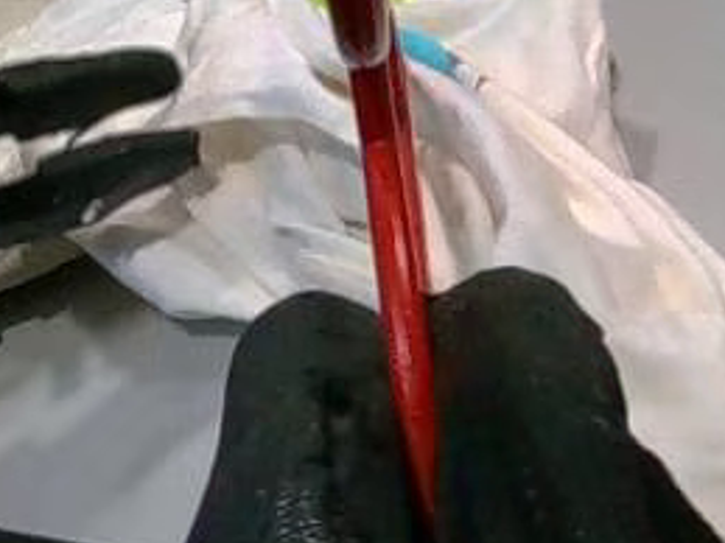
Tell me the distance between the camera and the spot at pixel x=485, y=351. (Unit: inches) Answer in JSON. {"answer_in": 3.0}
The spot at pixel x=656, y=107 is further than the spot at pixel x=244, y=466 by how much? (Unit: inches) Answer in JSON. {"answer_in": 11.3}
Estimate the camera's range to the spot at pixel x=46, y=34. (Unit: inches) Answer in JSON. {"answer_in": 19.2}
